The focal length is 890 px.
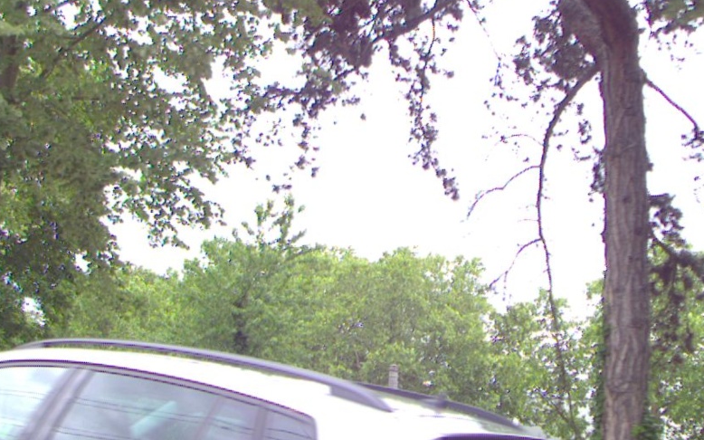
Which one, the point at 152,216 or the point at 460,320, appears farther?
the point at 460,320

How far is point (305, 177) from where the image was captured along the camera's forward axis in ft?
52.0

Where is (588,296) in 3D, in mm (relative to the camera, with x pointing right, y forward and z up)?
(12204, 46057, -3801)

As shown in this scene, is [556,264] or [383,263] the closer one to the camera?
[556,264]

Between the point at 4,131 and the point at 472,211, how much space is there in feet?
21.5

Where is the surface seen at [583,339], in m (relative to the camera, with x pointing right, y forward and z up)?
(12.29, 47.15, -6.13)

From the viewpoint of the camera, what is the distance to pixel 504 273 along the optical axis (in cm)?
1361

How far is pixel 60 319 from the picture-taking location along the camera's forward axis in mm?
29337

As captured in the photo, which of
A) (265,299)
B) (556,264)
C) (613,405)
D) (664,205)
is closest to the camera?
(613,405)

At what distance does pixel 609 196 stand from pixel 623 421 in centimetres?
245

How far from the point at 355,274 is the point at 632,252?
4908cm

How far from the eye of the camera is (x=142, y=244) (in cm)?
1501

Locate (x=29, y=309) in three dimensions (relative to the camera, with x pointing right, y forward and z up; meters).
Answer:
(-10.45, 28.91, -2.78)

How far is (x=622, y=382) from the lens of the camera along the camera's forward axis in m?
9.58

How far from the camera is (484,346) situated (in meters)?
51.6

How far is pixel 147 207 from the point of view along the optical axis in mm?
14806

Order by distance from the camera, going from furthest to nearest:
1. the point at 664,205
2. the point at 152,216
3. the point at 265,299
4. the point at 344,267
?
the point at 344,267, the point at 265,299, the point at 152,216, the point at 664,205

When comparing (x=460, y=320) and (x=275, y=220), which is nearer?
(x=275, y=220)

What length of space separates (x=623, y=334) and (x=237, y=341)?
16.1 metres

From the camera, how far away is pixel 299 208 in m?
24.7

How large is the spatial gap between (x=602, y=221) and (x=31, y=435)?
35.0 feet

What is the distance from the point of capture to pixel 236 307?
2476cm

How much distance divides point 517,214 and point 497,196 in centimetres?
42
